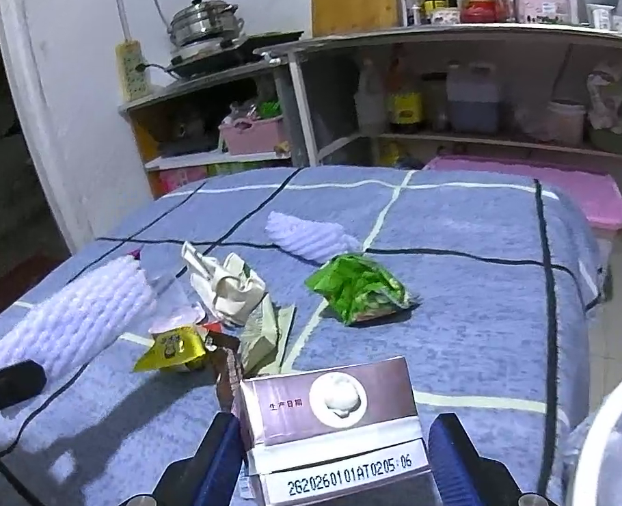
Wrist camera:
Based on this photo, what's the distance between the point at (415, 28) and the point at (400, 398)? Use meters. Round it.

0.91 m

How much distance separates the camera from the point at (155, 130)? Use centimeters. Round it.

148 cm

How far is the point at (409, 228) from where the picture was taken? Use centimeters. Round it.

39 cm

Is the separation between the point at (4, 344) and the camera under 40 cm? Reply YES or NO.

YES

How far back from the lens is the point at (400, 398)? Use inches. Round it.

5 in

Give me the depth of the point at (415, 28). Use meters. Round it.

0.82 m

